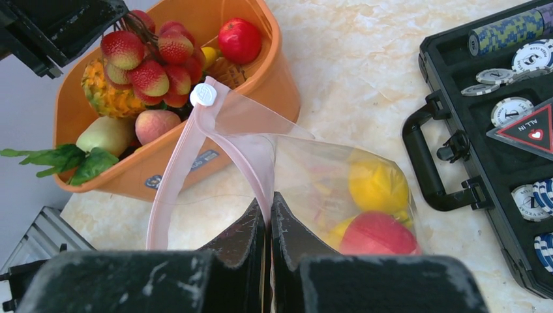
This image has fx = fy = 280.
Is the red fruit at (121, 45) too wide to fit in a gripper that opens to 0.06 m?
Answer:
no
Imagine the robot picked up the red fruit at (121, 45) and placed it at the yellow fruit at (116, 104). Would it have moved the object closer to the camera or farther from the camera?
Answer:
farther
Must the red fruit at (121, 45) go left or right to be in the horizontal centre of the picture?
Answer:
right
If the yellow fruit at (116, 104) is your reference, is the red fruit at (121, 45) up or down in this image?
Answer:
up
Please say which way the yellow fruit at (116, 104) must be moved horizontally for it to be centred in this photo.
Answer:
right
